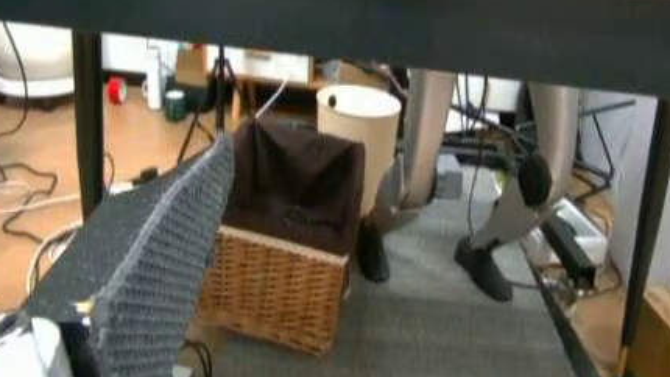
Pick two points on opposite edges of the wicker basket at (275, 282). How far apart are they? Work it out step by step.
Physical size ≈ 18.9 cm
Edges: (261, 338), (286, 242)
Size in the image = √((286 − 261)² + (338 − 242)²) = 99 px
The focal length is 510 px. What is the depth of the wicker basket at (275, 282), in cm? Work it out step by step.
Distance from the camera = focal length × physical size ÷ size in the image = 510 × 18.9 ÷ 99 = 97.4 cm
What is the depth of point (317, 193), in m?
1.37
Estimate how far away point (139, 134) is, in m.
2.13
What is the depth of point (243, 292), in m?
1.02
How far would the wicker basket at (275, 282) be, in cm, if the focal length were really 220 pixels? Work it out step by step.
Distance from the camera = focal length × physical size ÷ size in the image = 220 × 18.9 ÷ 99 = 42.0 cm
